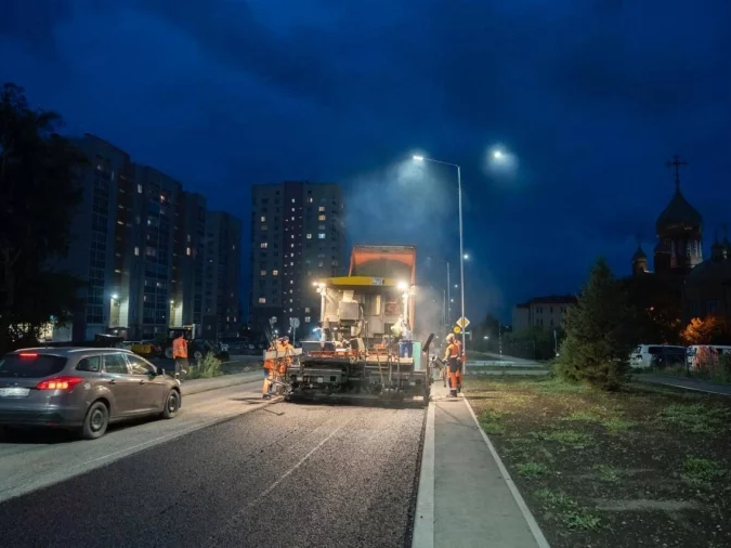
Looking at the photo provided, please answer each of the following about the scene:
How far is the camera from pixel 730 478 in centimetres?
790

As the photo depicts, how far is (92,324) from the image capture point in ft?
255

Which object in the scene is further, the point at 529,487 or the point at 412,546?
the point at 529,487

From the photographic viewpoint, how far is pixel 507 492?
6978 millimetres

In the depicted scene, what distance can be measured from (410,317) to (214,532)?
12676mm

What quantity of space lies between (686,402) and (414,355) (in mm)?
7800

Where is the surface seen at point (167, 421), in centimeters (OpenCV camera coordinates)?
(-417, 311, 1279)

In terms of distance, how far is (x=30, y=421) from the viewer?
31.7ft

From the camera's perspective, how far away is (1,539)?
17.5ft

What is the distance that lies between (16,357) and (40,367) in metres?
0.53

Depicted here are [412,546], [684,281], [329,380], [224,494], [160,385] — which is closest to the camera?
[412,546]

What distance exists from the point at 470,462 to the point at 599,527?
293 cm

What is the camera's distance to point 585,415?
46.6ft

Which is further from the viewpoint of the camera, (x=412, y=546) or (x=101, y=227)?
(x=101, y=227)

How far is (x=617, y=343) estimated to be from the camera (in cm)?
2026

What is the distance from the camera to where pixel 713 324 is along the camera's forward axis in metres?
52.9

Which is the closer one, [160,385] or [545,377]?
[160,385]

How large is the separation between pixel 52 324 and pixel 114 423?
27.6 m

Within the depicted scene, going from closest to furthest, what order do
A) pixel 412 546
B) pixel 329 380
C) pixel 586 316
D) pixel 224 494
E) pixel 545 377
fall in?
pixel 412 546 → pixel 224 494 → pixel 329 380 → pixel 586 316 → pixel 545 377

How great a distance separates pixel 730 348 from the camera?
33348 millimetres

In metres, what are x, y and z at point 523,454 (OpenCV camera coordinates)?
(2.48, 2.83, 9.58)

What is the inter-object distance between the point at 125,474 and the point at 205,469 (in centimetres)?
100

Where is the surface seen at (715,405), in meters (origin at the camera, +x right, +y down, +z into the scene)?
(9.09, 3.42, 15.93)
